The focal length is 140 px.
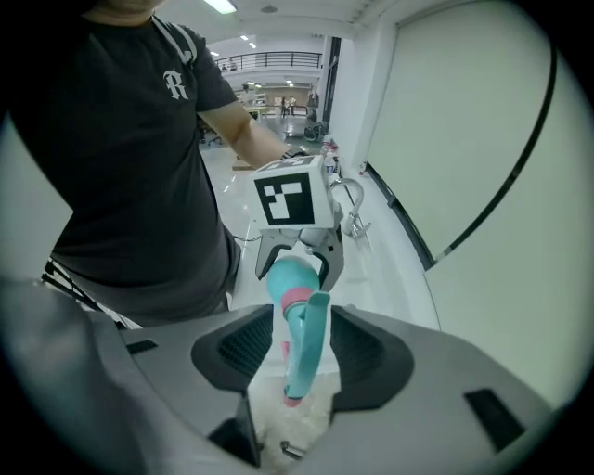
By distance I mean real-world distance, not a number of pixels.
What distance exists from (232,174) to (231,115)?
2.563 meters

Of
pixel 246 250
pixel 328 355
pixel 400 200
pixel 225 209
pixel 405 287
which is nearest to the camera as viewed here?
pixel 328 355

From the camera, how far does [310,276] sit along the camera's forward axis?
19.3cm

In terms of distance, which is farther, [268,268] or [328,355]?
[328,355]

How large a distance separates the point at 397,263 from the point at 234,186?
8.029ft

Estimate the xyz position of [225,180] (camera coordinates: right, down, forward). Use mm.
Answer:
(-1318, -1023, 2244)

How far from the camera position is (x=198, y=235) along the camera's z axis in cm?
23.0

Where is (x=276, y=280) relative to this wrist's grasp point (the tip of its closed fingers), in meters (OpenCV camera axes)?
(-0.025, 0.005, 0.075)

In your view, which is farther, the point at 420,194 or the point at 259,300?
the point at 420,194

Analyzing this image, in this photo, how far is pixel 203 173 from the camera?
0.240 meters

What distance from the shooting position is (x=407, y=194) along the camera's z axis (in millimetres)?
1133

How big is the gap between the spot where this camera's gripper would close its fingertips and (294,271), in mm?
86

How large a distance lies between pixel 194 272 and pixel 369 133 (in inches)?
94.17

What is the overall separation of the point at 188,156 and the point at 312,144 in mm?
3561

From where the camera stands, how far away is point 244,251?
1.704 feet

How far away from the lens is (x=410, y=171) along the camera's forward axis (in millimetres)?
1058

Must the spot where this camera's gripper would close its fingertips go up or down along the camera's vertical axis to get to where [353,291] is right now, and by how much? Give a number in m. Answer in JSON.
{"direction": "down", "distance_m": 0.139}

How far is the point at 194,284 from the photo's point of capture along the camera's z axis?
0.798ft

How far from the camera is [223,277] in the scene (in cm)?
34.9

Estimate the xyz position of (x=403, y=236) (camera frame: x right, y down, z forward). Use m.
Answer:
(1.046, -0.015, 1.236)

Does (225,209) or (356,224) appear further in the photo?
(225,209)

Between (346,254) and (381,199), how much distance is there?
1.427 meters

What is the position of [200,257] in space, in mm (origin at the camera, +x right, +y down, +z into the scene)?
(-197, 40, 246)

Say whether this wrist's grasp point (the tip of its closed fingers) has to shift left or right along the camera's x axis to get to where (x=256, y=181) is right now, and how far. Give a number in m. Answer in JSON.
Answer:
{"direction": "left", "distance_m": 0.031}

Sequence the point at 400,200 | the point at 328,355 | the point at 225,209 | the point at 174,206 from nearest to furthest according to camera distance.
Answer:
the point at 174,206, the point at 328,355, the point at 400,200, the point at 225,209

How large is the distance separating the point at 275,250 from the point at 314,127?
3.852 meters

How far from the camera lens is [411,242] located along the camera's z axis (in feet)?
3.889
